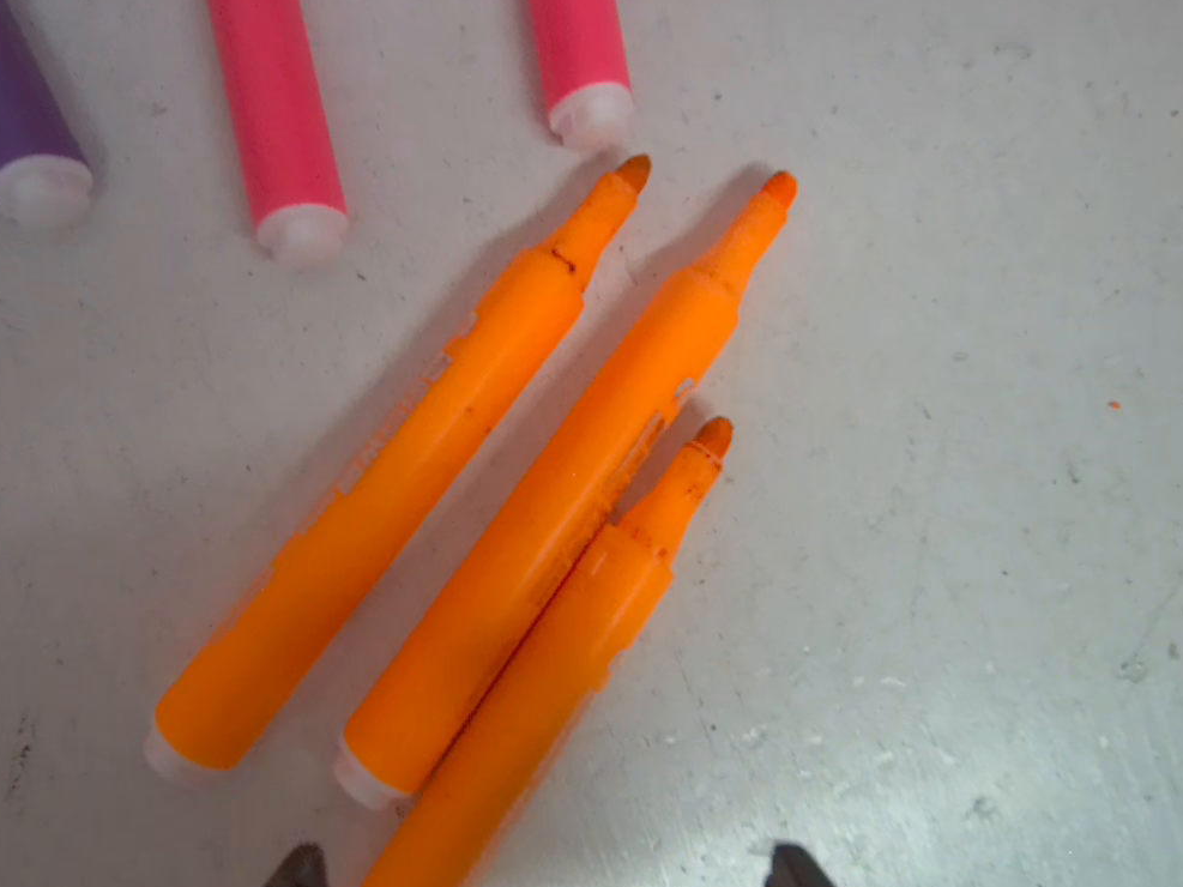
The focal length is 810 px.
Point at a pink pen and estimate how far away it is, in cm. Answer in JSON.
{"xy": [294, 192], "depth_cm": 13.1}
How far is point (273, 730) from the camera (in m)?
0.137
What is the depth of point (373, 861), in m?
0.138
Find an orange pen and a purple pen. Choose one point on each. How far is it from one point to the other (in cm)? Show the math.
Orange pen: at (278, 631), depth ≈ 12.7 cm
Purple pen: at (23, 162), depth ≈ 12.8 cm
Difference in the image plane ≈ 8.0 cm
Depth difference = 12.8 - 12.7 = 0.1 cm
Straight-line distance = √(difference in the image plane² + depth difference²) = √(8.0² + 0.1²) = 8.0 cm
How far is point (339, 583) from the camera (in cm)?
13.0
